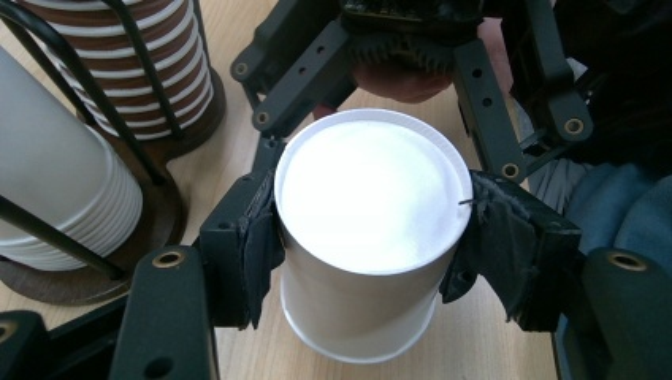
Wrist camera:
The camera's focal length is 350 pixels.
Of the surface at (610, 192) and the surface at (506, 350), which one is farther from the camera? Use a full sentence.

Of the surface at (506, 350) and the surface at (610, 192), the one sitting further away is the surface at (610, 192).

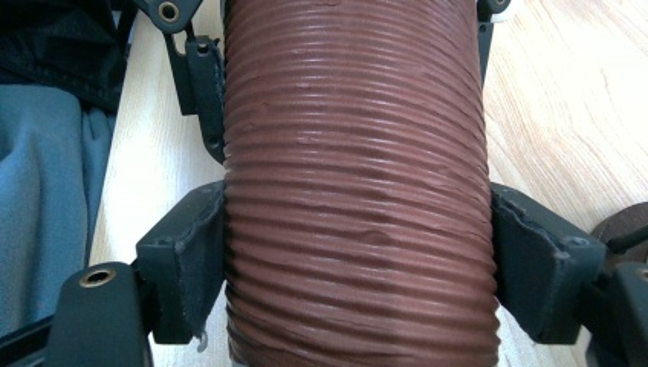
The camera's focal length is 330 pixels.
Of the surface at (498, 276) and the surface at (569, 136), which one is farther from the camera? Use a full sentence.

Of the surface at (569, 136) and the surface at (498, 276), the one sitting further away is the surface at (569, 136).

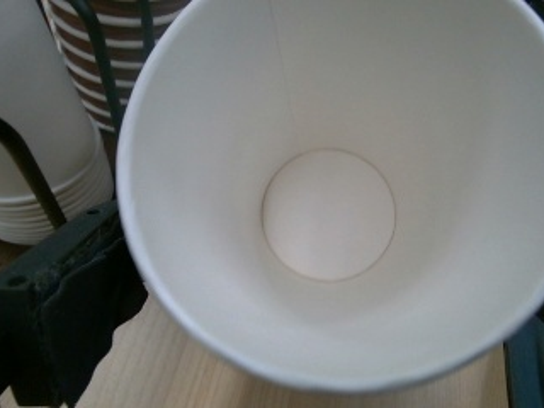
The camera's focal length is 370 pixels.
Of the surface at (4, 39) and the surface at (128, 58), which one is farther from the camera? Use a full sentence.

Of the surface at (128, 58) and the surface at (4, 39), the one sitting further away is the surface at (128, 58).

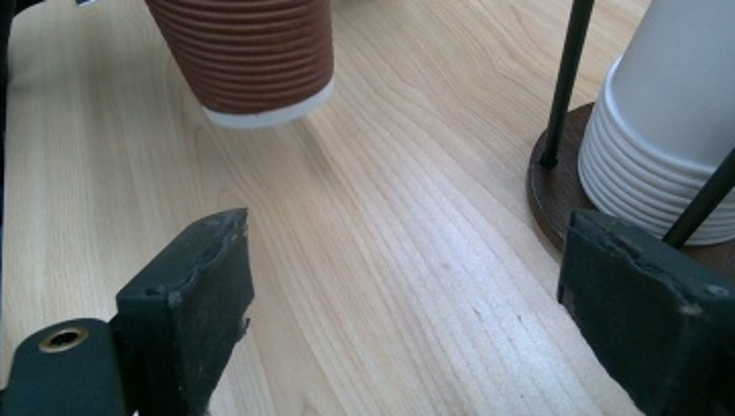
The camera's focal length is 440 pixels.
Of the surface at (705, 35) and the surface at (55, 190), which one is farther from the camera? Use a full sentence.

Of the surface at (55, 190) and the surface at (705, 35), the one sitting further away is the surface at (55, 190).

